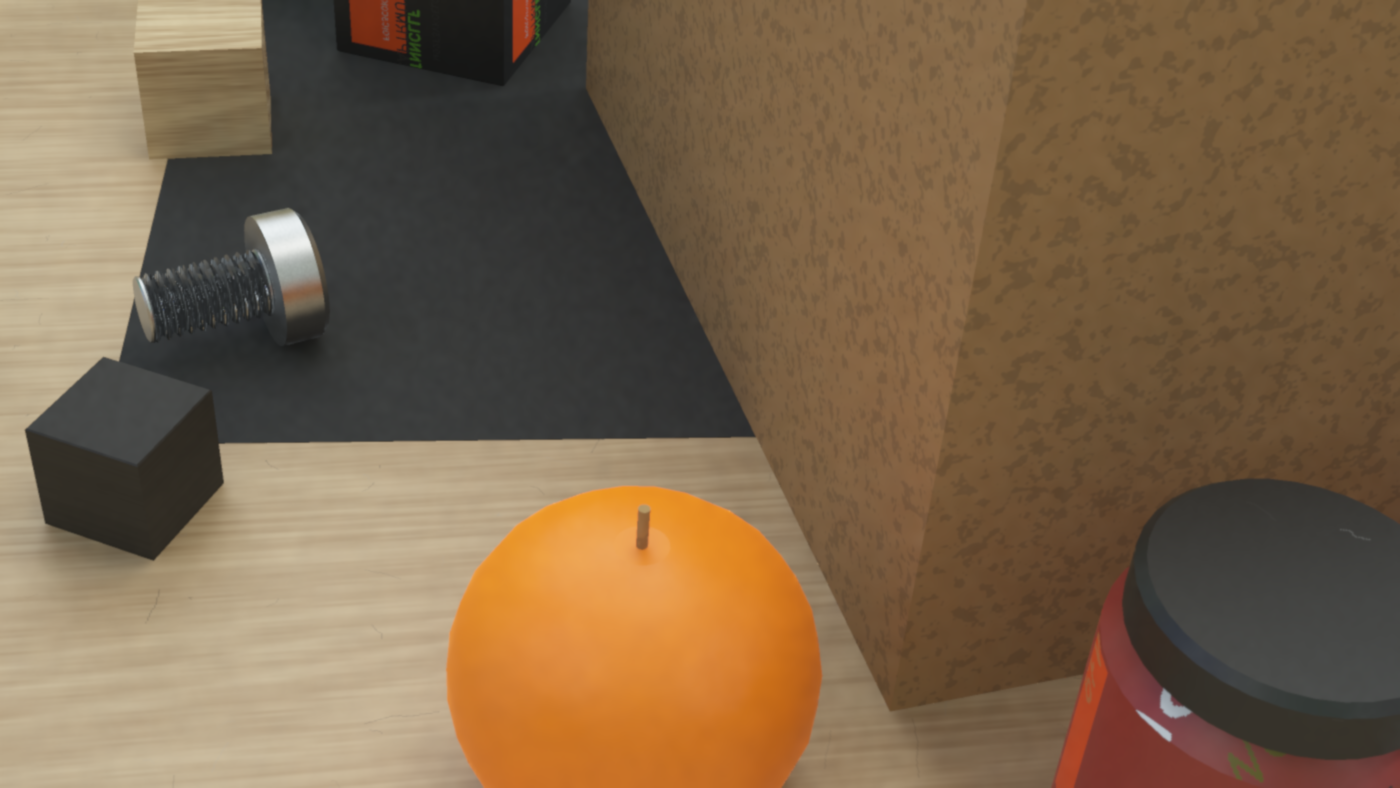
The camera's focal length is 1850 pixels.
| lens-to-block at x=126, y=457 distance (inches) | 17.6 |
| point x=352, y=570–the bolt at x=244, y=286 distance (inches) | 3.9 |
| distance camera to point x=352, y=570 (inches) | 18.4 |
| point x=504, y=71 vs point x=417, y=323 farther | point x=504, y=71 |
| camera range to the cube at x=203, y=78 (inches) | 23.3 |
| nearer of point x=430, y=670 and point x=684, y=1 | point x=430, y=670 |
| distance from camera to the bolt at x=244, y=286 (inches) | 20.4 |
